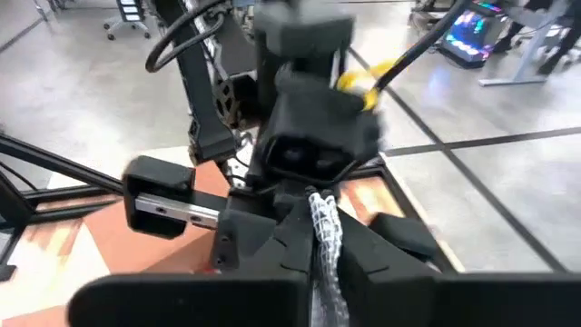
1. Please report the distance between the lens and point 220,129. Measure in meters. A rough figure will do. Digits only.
0.5
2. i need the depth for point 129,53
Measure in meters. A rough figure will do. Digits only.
3.1
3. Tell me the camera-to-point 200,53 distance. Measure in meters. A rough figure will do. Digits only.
0.5
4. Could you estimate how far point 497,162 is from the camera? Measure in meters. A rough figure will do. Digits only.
1.9
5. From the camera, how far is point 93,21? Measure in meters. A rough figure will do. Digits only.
3.7
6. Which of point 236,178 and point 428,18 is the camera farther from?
point 428,18
